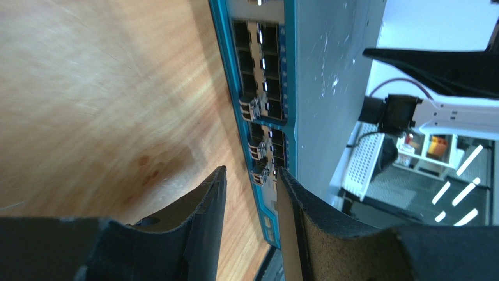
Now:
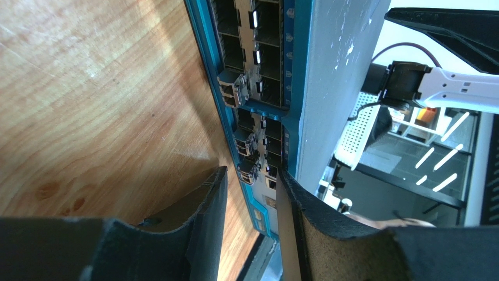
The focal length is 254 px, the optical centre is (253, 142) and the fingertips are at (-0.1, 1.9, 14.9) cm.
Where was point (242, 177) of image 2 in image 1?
[254, 179]
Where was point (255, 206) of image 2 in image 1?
[265, 212]
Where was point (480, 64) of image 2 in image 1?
[436, 90]
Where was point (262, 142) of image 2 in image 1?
[269, 149]
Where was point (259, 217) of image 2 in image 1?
[268, 224]
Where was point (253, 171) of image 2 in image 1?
[263, 173]
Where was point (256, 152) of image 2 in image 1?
[265, 157]
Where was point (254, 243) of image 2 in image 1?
[265, 256]
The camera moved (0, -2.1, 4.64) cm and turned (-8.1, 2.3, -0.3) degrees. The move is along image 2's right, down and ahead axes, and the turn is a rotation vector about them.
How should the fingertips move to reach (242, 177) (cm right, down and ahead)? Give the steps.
Match in image 1: (254, 179)
Lens distortion: small
Corrected for the turn = (254, 179) rotated by (8.1, -2.3, 0.3) degrees = (244, 143)
Parallax in y = 143 − 177 = -34 px
Pixels from centre = 143 − 142 = 1 px
Depth = (focal length × move down − pixels from centre × move ahead) / parallax = (254 × (-2.1) − 1 × 4.64) / (-34) = (-533.4 − 4.64) / (-34) = -538.04 / (-34) = 15.8 cm
Right of the camera = (x − centre x) × depth / focal length = (242 − 253) × 15.8 / 254 = -0.7 cm
Down from the camera = (y − centre y) × depth / focal length = (177 − 142) × 15.8 / 254 = 2.2 cm
Offset = (right, down, depth) − fingertips = (-0.7, 2.2, 15.8) − (-0.1, 1.9, 14.9) = (-0.6, 0.3, 0.9) cm
Would the fingertips close on that exact spot? yes
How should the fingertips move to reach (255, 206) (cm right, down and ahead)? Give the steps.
Match in image 1: (265, 212)
Lens distortion: small
Corrected for the turn = (265, 212) rotated by (8.1, -2.3, 0.3) degrees = (254, 175)
Parallax in y = 175 − 206 = -31 px
Pixels from centre = 175 − 142 = 33 px
Depth = (focal length × move down − pixels from centre × move ahead) / parallax = (254 × (-2.1) − 33 × 4.64) / (-31) = (-533.4 − 153.12) / (-31) = -686.52 / (-31) = 22.1 cm
Right of the camera = (x − centre x) × depth / focal length = (255 − 253) × 22.1 / 254 = 0.2 cm
Down from the camera = (y − centre y) × depth / focal length = (206 − 142) × 22.1 / 254 = 5.6 cm
Offset = (right, down, depth) − fingertips = (0.2, 5.6, 22.1) − (-0.1, 1.9, 14.9) = (0.3, 3.7, 7.2) cm
Would the fingertips close on that exact spot? no
